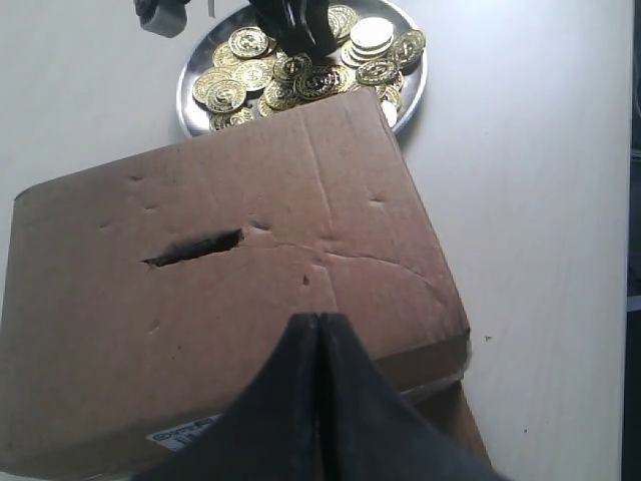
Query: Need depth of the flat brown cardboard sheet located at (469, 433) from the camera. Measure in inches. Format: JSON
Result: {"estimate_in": 10.2}
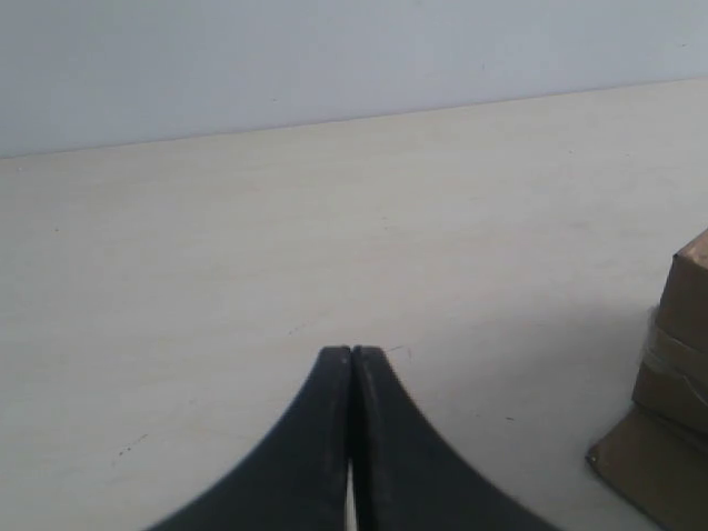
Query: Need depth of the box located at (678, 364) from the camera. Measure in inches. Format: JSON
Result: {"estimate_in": 10.8}
